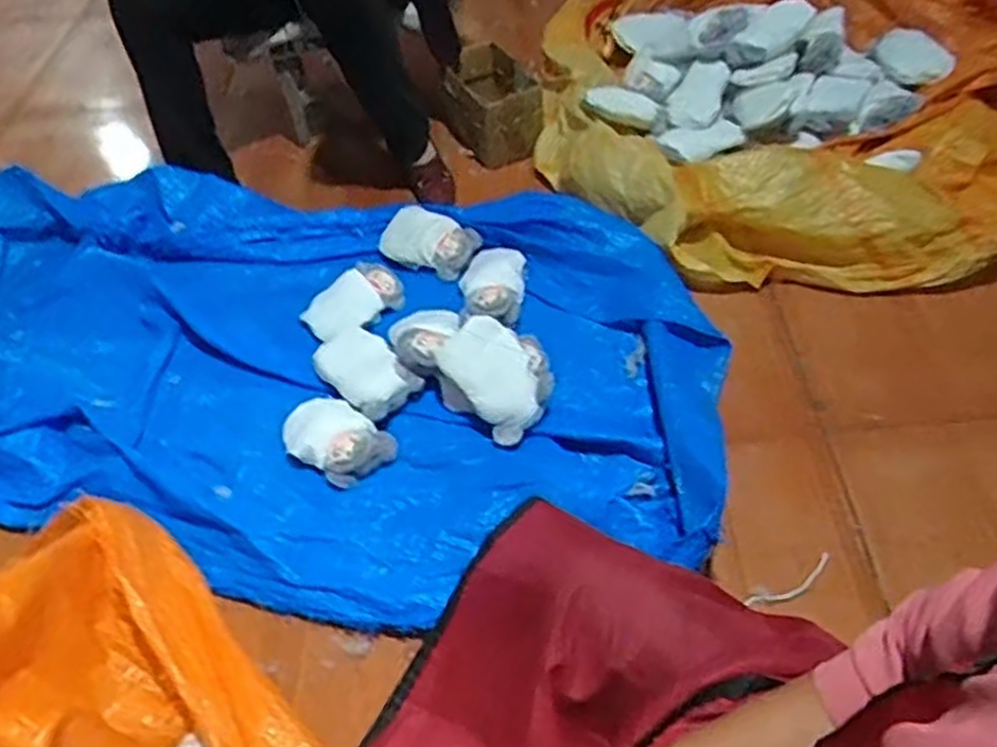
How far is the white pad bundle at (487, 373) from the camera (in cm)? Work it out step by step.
Edge pixels: (444, 341), (542, 415)
Real size ≈ 20.2 cm
Size in pixels = √((542 - 444)² + (415 - 341)²) = 123 px
Focal length ≈ 770 px
Distance = focal length · real size / size in pixels = 770 · 20.2 / 123 = 126.5 cm
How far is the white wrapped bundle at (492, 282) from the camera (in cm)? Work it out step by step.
Edge pixels: (507, 248), (507, 326)
Real size ≈ 14.7 cm
Size in pixels = 326 - 248 = 78 px
Distance = focal length · real size / size in pixels = 770 · 14.7 / 78 = 145.1 cm
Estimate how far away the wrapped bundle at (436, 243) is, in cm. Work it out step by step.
Edge pixels: (385, 228), (470, 260)
Real size ≈ 18.1 cm
Size in pixels = √((470 - 385)² + (260 - 228)²) = 91 px
Distance = focal length · real size / size in pixels = 770 · 18.1 / 91 = 153.2 cm
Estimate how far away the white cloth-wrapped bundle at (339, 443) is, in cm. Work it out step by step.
Edge pixels: (301, 403), (389, 462)
Real size ≈ 17.1 cm
Size in pixels = √((389 - 301)² + (462 - 403)²) = 106 px
Distance = focal length · real size / size in pixels = 770 · 17.1 / 106 = 124.2 cm
